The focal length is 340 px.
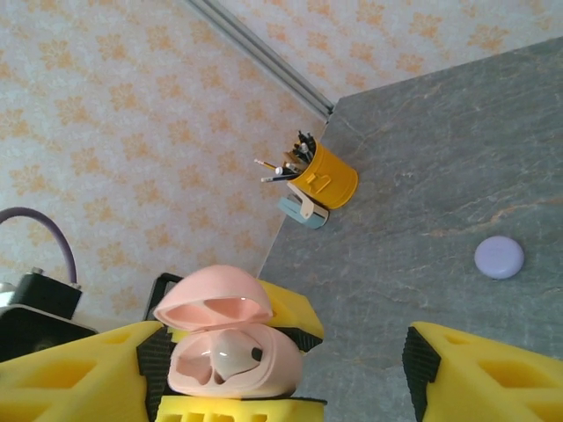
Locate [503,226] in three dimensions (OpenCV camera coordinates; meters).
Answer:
(0.264, 0.022, 0.412)

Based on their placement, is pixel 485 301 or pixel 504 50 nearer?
pixel 485 301

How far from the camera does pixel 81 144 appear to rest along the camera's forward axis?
632mm

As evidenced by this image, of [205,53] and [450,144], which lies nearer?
[450,144]

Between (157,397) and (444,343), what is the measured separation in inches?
2.81

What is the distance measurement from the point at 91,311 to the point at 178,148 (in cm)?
36.6

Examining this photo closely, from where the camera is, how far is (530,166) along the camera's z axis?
0.420 m

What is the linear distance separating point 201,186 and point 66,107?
0.288m

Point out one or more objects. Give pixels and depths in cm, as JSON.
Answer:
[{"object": "charging case", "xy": [229, 347], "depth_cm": 11.0}]

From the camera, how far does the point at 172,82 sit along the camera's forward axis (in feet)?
2.332

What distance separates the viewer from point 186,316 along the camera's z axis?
0.385 ft

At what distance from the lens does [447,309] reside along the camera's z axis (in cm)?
41.8

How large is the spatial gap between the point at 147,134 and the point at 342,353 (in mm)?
546

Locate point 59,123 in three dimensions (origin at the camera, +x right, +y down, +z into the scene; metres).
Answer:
(-0.405, -0.152, 0.611)

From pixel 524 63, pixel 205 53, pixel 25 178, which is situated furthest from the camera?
pixel 205 53

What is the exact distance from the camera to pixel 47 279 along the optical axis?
5.53 inches

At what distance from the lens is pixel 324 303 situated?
57.7 cm

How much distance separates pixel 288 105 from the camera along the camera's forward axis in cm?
86.5
